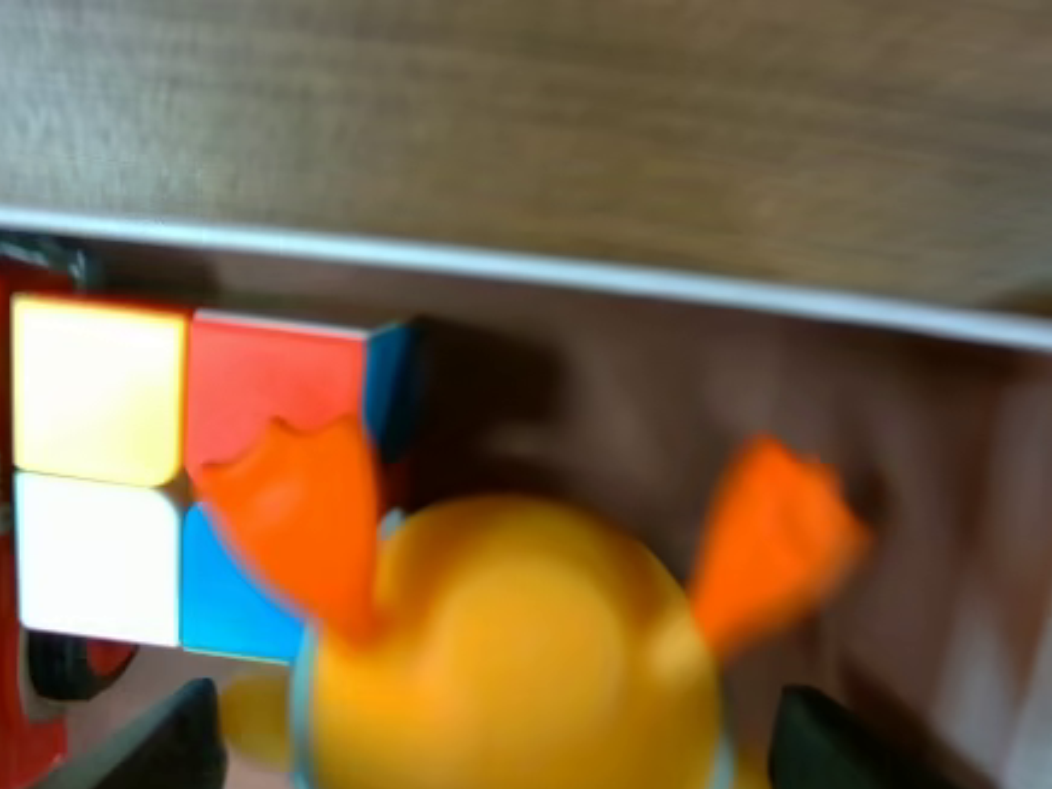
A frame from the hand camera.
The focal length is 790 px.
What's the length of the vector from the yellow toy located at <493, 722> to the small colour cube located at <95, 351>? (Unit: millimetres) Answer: From the yellow toy located at <493, 722> to the small colour cube located at <95, 351> it is 73 millimetres.
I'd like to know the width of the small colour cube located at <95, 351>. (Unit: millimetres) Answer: Width-wise, the small colour cube located at <95, 351> comes in at 24 millimetres.
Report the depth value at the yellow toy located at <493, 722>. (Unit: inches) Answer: The camera sees the yellow toy located at <493, 722> at a depth of 4.0 inches.
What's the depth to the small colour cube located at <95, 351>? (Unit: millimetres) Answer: The depth of the small colour cube located at <95, 351> is 106 millimetres.
